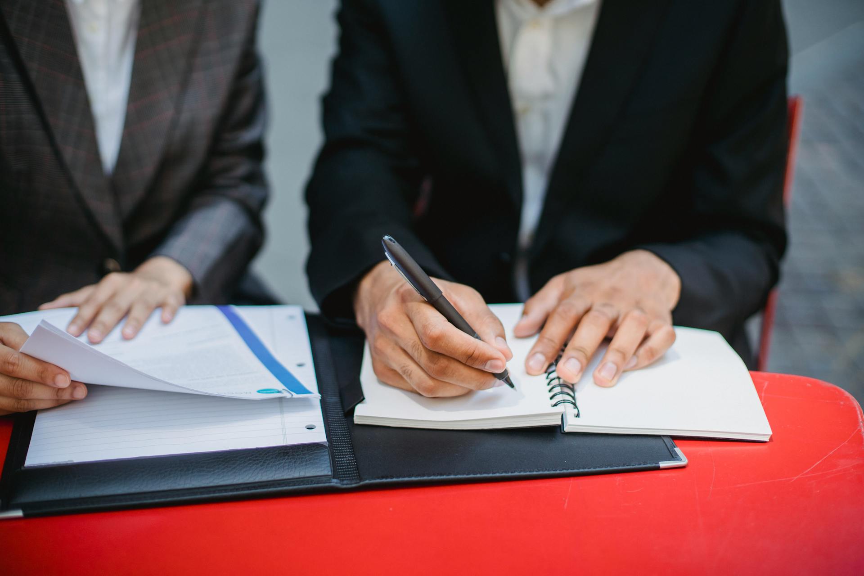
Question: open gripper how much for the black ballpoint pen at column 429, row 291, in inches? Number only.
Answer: 0.4

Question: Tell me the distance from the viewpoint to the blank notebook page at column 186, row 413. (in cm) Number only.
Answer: 57.3

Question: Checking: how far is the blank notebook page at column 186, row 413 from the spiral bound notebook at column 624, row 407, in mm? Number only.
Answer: 289

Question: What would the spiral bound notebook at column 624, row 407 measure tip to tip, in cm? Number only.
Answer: 26.6

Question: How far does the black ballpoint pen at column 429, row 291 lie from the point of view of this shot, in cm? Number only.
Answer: 57.8

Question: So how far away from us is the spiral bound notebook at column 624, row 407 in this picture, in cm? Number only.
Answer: 58.2

